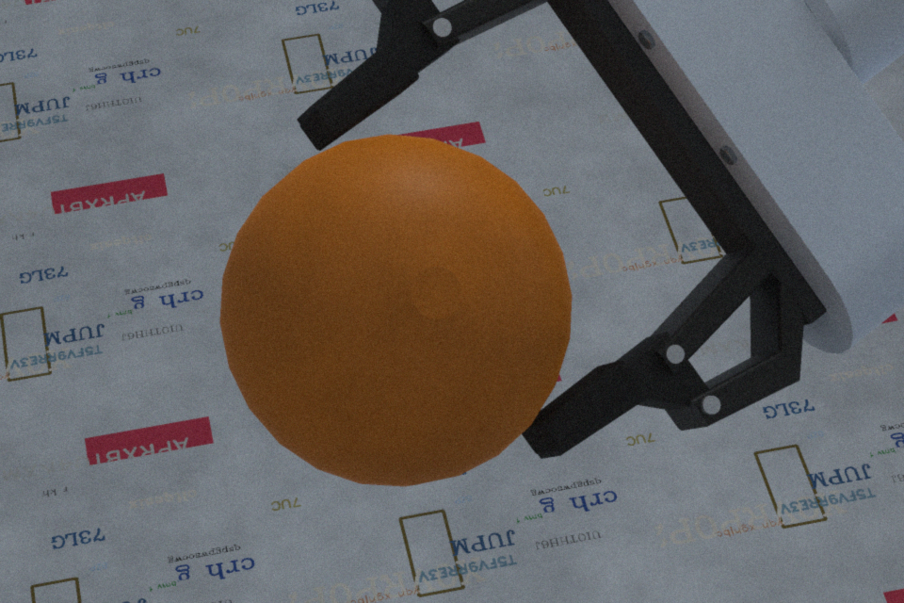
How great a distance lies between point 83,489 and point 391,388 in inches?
45.43

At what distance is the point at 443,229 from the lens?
0.53 meters

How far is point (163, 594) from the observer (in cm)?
158.9

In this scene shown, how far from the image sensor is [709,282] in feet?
1.93

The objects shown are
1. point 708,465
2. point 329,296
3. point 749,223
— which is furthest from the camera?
point 708,465

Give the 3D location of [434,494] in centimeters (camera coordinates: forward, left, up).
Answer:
(163.9, 1.2, -13.2)

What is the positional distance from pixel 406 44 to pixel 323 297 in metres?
0.07

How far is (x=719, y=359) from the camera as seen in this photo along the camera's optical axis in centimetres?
171.4

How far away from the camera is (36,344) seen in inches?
68.54

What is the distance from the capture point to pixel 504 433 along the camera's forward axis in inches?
21.51

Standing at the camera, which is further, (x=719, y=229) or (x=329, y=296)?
(x=719, y=229)

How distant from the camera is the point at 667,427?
5.490 ft

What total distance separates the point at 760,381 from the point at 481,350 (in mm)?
84

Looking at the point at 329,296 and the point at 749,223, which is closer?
the point at 329,296

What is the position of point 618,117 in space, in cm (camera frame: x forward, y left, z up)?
(188.5, -13.1, 14.5)

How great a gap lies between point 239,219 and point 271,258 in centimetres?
129.3

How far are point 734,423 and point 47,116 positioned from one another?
2.008 ft

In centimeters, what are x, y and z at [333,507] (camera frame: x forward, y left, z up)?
(163.4, 8.1, -14.0)

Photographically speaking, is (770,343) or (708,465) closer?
(770,343)

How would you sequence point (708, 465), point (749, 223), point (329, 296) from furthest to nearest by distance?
point (708, 465), point (749, 223), point (329, 296)

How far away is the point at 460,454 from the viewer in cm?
54.3

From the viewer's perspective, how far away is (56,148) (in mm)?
1878

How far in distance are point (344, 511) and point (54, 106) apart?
475 mm
